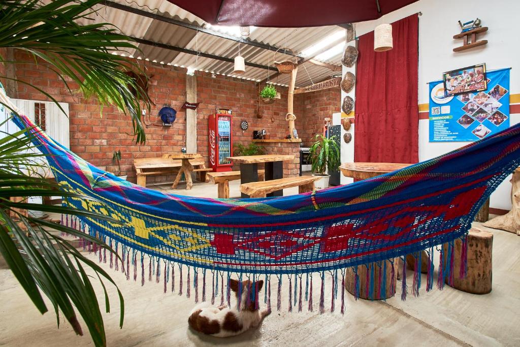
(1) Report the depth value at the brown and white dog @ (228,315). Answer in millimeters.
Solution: 1973 mm.
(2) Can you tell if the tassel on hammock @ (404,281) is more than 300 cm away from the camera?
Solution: No.
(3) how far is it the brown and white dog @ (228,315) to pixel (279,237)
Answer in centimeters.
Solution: 63.6 cm.
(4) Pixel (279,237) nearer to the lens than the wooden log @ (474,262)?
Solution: Yes.
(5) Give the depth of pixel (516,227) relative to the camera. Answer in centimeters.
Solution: 343.7 cm.
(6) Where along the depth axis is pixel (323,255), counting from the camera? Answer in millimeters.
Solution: 1720 mm.
